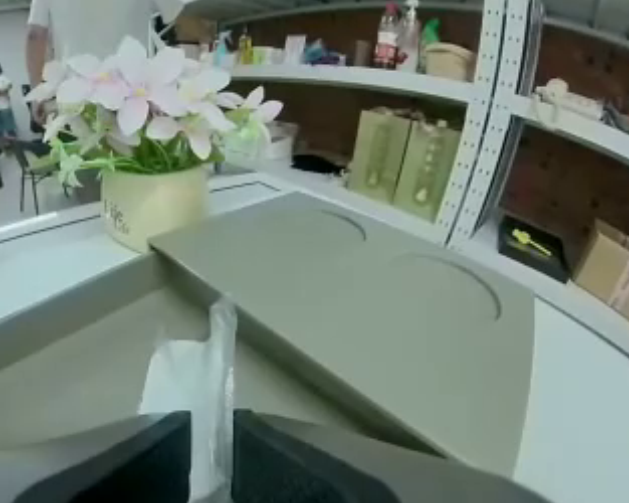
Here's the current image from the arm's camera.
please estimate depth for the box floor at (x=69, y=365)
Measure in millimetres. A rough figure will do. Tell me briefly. The box floor at (x=69, y=365) sits about 132 mm away.
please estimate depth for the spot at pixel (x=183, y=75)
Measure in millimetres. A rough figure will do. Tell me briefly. The spot at pixel (x=183, y=75) sits about 196 mm away.
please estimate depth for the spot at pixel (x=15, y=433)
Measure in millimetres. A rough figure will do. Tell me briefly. The spot at pixel (x=15, y=433) sits about 87 mm away.
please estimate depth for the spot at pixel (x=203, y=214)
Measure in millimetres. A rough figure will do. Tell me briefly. The spot at pixel (x=203, y=214) sits about 288 mm away.
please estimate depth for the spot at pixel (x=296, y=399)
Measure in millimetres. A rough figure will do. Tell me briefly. The spot at pixel (x=296, y=399) sits about 159 mm away.
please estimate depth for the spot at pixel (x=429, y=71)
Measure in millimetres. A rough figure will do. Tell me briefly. The spot at pixel (x=429, y=71) sits about 883 mm away.
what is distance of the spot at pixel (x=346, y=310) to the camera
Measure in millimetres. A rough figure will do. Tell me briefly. I'd say 167 mm.
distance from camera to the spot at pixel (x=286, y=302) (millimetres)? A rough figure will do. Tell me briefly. It's 163 mm away.
